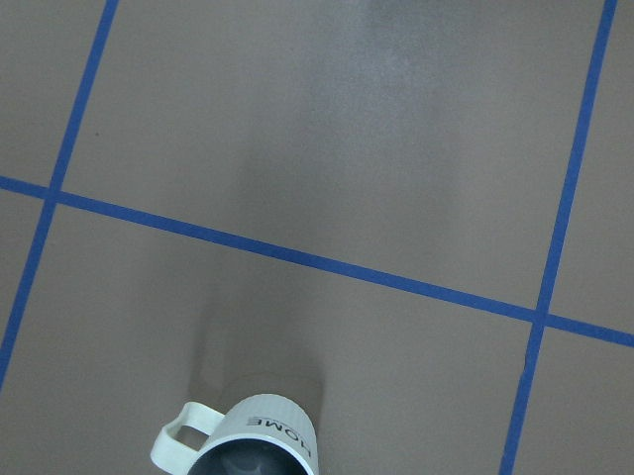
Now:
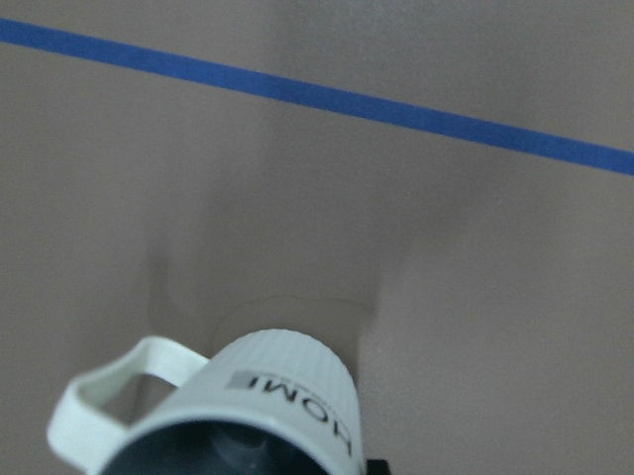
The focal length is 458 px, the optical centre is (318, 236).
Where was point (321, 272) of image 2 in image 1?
[293, 357]
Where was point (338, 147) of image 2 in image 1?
[304, 283]
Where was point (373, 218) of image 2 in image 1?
[324, 324]
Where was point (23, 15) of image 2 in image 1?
[129, 205]
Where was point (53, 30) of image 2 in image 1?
[145, 214]
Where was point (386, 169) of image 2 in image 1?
[332, 296]
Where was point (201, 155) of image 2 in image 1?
[225, 286]
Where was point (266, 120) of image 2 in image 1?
[264, 267]
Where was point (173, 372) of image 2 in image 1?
[198, 420]
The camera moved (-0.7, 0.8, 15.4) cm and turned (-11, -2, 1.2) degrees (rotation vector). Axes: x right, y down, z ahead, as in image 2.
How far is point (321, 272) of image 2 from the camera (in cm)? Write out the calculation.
In image 1: (293, 357)
Lens distortion: small
Without the rotation = (293, 357) rotated by (11, 2, -1.2) degrees = (311, 267)
Parallax in x = 311 - 321 = -10 px
Pixels from centre = 311 - 318 = -7 px
Depth = (focal length * move right - pixels from centre * move ahead) / parallax = (458 * (-0.7) - (-7) * 15.4) / (-10) = (-320.6 - (-107.8)) / (-10) = -212.8 / (-10) = 21.3 cm
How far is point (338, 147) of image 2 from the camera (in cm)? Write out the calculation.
In image 1: (304, 283)
Lens distortion: small
Without the rotation = (304, 283) rotated by (11, 2, -1.2) degrees = (320, 195)
Parallax in y = 195 - 147 = 48 px
Pixels from centre = 195 - 236 = -41 px
Depth = (focal length * move down - pixels from centre * move ahead) / parallax = (458 * 0.8 - (-41) * 15.4) / 48 = (366.4 - (-631.4)) / 48 = 997.8 / 48 = 20.8 cm
